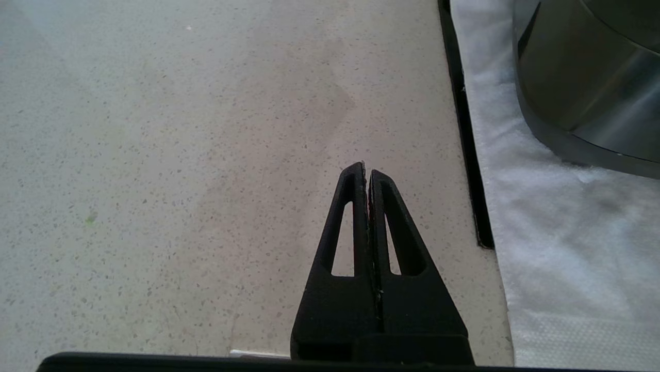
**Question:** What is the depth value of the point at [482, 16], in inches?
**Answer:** 15.7 inches

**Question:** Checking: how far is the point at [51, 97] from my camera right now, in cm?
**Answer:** 38.4 centimetres

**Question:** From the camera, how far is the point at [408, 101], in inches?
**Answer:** 14.6 inches

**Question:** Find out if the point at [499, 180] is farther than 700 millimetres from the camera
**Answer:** no

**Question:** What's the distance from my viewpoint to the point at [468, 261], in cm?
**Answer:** 28.5 centimetres

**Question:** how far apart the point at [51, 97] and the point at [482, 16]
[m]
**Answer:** 0.516 metres

